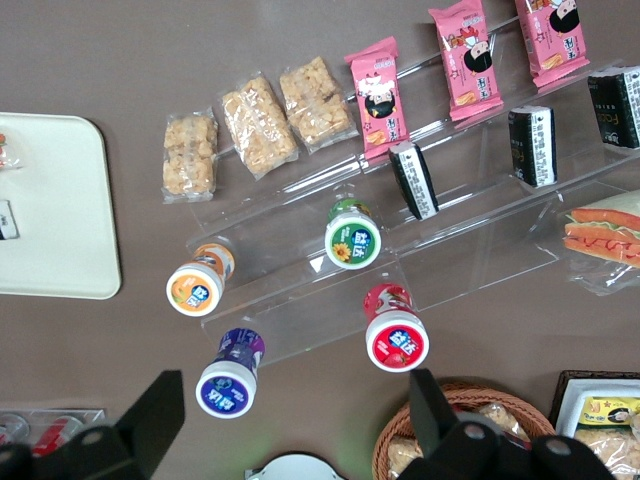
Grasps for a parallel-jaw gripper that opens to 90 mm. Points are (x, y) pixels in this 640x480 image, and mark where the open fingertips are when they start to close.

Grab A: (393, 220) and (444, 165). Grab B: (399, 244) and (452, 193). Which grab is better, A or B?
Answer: A

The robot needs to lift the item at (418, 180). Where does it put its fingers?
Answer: [[388, 187], [434, 170]]

